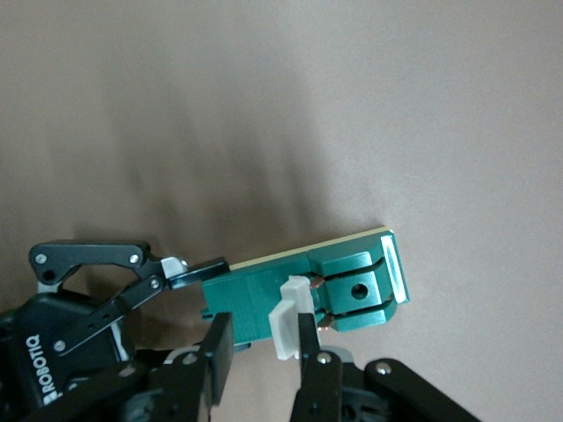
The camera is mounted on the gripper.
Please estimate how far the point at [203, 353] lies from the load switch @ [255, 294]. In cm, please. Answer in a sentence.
I get 7.6 cm.
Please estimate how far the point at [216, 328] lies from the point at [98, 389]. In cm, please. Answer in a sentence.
I get 5.1 cm.
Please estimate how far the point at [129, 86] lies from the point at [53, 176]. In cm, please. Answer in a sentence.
I get 8.5 cm.
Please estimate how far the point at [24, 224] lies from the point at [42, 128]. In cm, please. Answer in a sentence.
I get 7.1 cm.
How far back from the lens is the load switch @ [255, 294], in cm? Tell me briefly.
About 20.0 cm from the camera.
